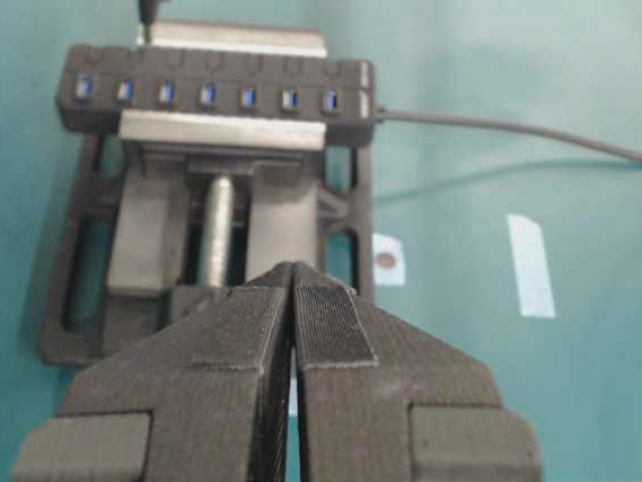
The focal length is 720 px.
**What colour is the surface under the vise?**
The surface is teal.

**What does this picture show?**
It shows a gripper in front of a vise that is holding a black USB hub.

**Relative to the camera, is the surface at (210, 220) farther off than the surface at (9, 167)?**
No.

**How far from the camera would you say the surface at (32, 327) is (mm)?**
About 341 millimetres from the camera.

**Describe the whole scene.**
A black USB hub with a row of blue ports is clamped in a metal vise on a teal surface, with its cable running off to the right. Pale strips that look like tape are stuck to the surface beside the vise. The dark jaws of a gripper reach in from the bottom of the photo.

**depth of the USB at (187, 79)
(Unit: mm)**
The USB at (187, 79) sits about 355 millimetres away.

**What's the distance from my viewpoint to the surface at (258, 107) (mm)?**
346 millimetres from the camera.

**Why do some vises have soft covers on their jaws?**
Soft covers keep the jaws from scratching or denting the part being held.

